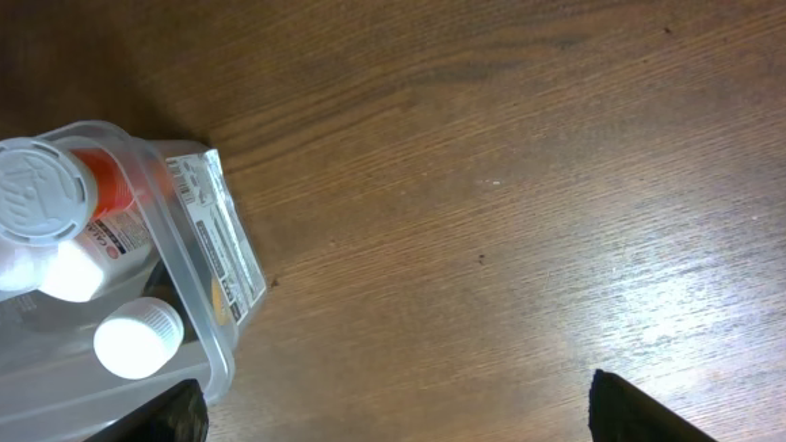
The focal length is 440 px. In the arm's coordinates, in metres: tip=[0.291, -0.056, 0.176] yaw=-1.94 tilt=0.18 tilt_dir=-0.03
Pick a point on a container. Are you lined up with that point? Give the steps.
Container: at (35, 393)
Spot straight below the gripper: (399, 223)
Gap right in the image ≈ -0.230 m
Gap up in the image ≈ -0.108 m
Image right, in the arm's axes = (cos(yaw), sin(yaw)) = (cos(-1.94), sin(-1.94)) = (-0.361, -0.933)
Image up, in the arm's axes = (-sin(yaw), cos(yaw)) = (0.933, -0.361)
Move = gap right * image right + gap up * image up = -0.230 * (-0.361, -0.933) + (-0.108) * (0.933, -0.361) = (-0.018, 0.254) m
New position = tip + move = (0.291, -0.056) + (-0.018, 0.254) = (0.273, 0.198) m
Distance to move = sqrt((-0.018)^2 + 0.254^2) = 0.255 m
Lined up (within 0.02 m)? 0.255 >= 0.02, so no
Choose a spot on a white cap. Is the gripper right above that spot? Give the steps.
White cap: at (141, 332)
Spot straight below the gripper: (399, 223)
Gap right in the image ≈ -0.101 m
Gap up in the image ≈ -0.023 m
Image right, in the arm's axes = (cos(yaw), sin(yaw)) = (cos(-1.94), sin(-1.94)) = (-0.361, -0.933)
Image up, in the arm's axes = (-sin(yaw), cos(yaw)) = (0.933, -0.361)
Move = gap right * image right + gap up * image up = -0.101 * (-0.361, -0.933) + (-0.023) * (0.933, -0.361) = (0.015, 0.103) m
New position = tip + move = (0.291, -0.056) + (0.015, 0.103) = (0.306, 0.047) m
Distance to move = sqrt(0.015^2 + 0.103^2) = 0.104 m
Lined up (within 0.02 m)? 0.104 >= 0.02, so no
